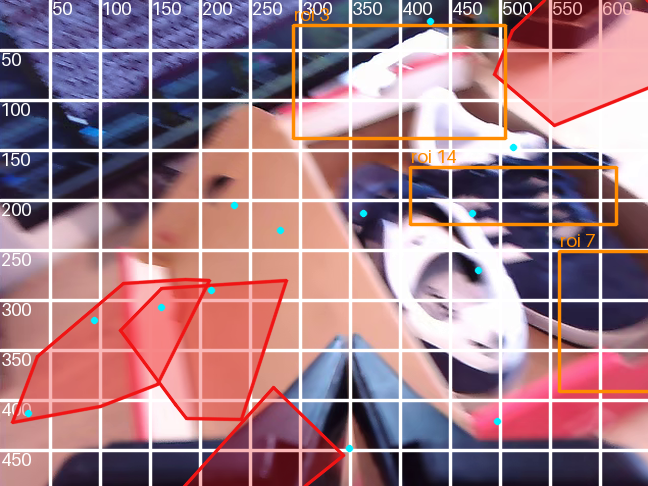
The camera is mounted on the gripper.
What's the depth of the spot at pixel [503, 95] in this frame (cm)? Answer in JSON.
{"estimate_cm": 59.5}

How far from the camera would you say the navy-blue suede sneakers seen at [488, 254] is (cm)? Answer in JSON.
{"estimate_cm": 33.1}

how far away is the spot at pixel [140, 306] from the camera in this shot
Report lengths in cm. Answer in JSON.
{"estimate_cm": 44.0}

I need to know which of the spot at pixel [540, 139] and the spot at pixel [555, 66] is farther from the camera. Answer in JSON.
{"estimate": "spot at pixel [555, 66]"}

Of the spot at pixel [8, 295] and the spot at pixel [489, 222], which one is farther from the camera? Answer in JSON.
{"estimate": "spot at pixel [8, 295]"}

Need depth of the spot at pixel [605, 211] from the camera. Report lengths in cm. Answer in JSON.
{"estimate_cm": 37.4}

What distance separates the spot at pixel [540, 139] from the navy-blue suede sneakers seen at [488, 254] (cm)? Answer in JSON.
{"estimate_cm": 14.3}

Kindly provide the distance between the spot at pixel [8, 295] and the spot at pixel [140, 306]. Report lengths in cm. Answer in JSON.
{"estimate_cm": 24.7}

